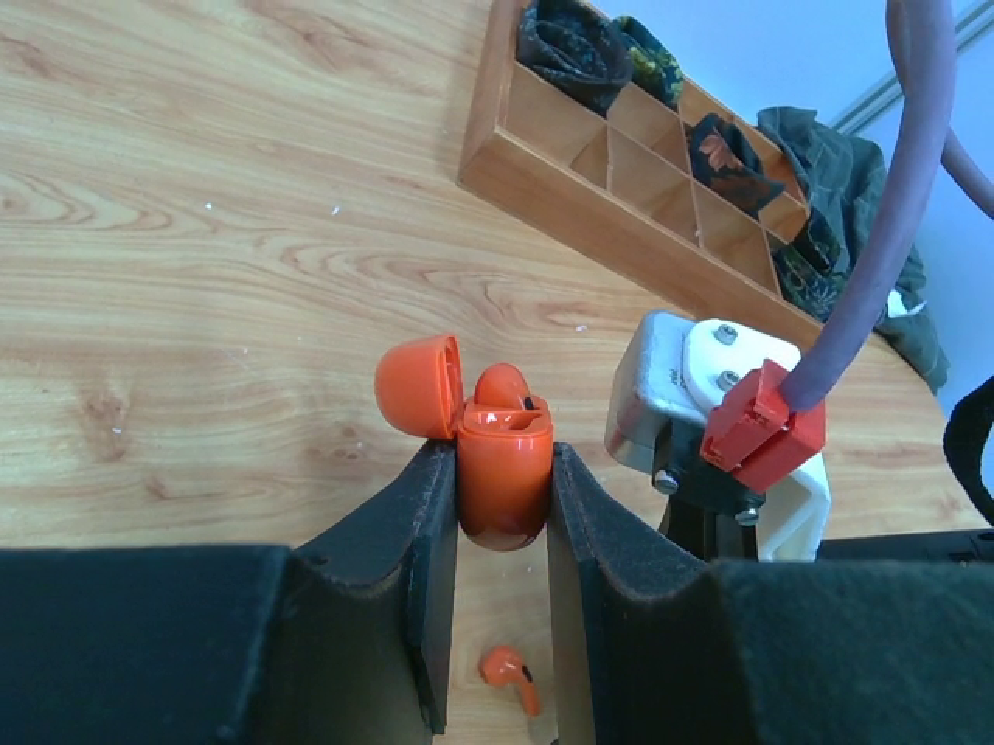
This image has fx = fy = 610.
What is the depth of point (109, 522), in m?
0.205
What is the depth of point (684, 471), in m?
0.135
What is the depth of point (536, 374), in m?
0.351
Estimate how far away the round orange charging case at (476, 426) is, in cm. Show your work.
True size ≈ 4.7 cm
Endpoints: (416, 341), (544, 522)
Apparent size = √((544 − 416)² + (522 − 341)²) = 222 px
Distance from the camera = focal length × true size / apparent size = 610 × 4.7 / 222 = 12.9 cm
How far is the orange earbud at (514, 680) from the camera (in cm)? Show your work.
True size ≈ 3.1 cm
Endpoints: (488, 654), (540, 706)
Apparent size = √((540 − 488)² + (706 − 654)²) = 74 px
Distance from the camera = focal length × true size / apparent size = 610 × 3.1 / 74 = 25.6 cm
